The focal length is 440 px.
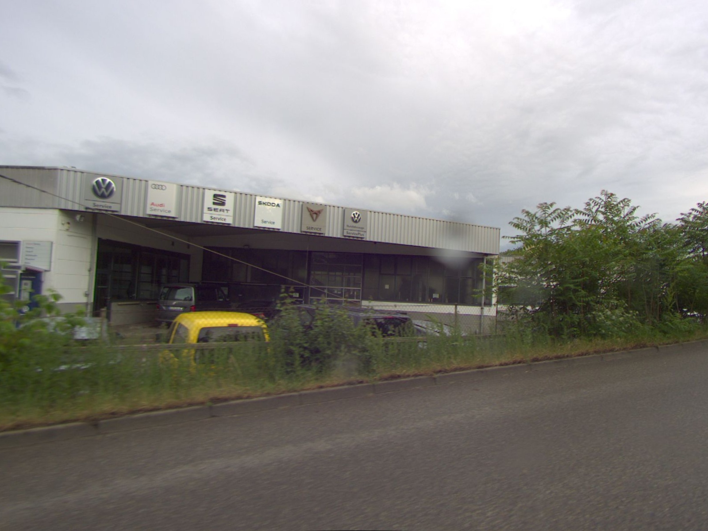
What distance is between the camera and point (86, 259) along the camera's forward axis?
55.9ft

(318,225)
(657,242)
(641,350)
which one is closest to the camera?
(641,350)

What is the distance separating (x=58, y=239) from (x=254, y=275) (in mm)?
10675

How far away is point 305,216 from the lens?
18956mm

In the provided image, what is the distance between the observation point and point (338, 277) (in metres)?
24.6

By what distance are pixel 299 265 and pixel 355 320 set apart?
694 inches

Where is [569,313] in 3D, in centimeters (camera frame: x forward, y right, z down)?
(996, 495, 106)

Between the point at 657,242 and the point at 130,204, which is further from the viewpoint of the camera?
the point at 130,204

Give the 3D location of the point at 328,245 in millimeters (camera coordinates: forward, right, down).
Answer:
(24501, -1438, -1073)

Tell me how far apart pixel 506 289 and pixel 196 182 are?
42.3 feet

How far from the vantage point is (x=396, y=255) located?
950 inches

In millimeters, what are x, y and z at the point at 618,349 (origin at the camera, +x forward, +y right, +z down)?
(8373, 5130, 1564)

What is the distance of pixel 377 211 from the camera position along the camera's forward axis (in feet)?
67.6

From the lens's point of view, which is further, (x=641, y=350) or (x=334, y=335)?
(x=641, y=350)

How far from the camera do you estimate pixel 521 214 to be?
9479 millimetres

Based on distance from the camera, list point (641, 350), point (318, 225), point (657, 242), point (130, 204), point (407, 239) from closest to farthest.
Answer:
point (641, 350) → point (657, 242) → point (130, 204) → point (318, 225) → point (407, 239)

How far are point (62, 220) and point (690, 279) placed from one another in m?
20.1

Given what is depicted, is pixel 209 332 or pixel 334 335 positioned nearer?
pixel 209 332

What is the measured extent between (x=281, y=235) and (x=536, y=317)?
708 inches

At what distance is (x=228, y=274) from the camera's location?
25.1 m

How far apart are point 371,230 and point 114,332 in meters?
16.0

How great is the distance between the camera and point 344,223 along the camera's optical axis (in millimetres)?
19722

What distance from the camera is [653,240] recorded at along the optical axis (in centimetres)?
1078
